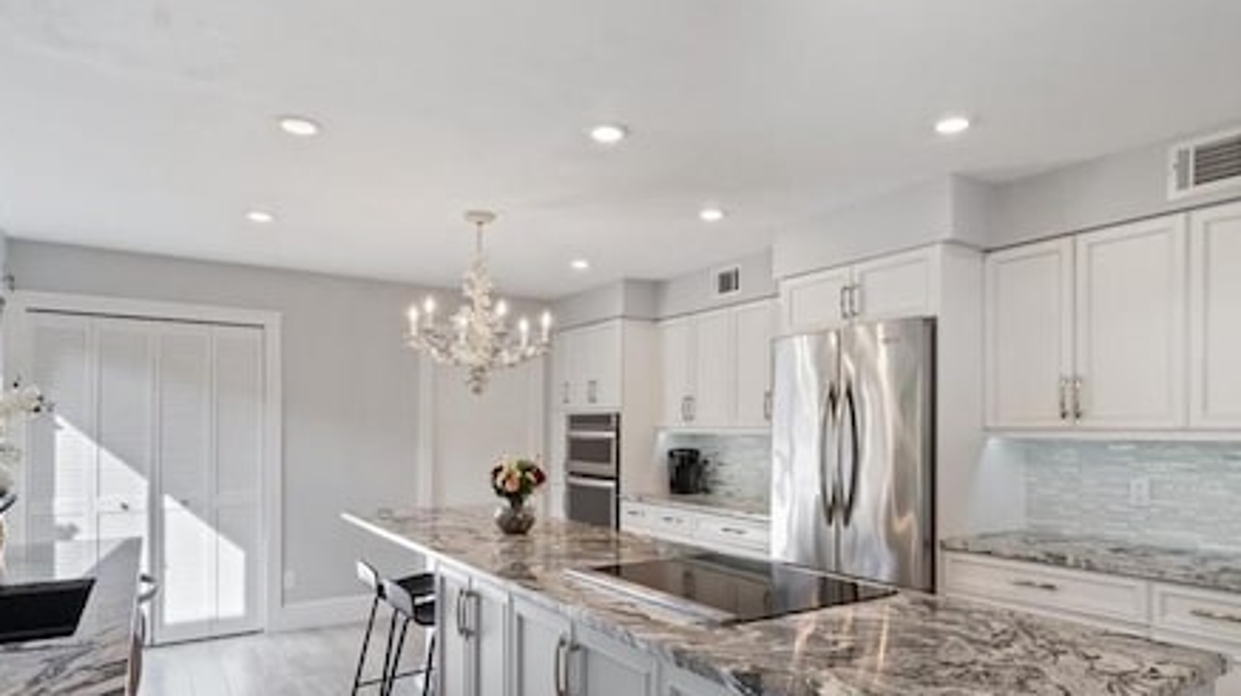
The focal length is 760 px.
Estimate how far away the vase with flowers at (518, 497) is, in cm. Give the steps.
Edge pixels: (518, 458), (518, 535)
Real size ≈ 31.7 cm
Size in pixels = 535 - 458 = 77 px
Depth = focal length × real size / size in pixels = 760 × 31.7 / 77 = 312.9 cm
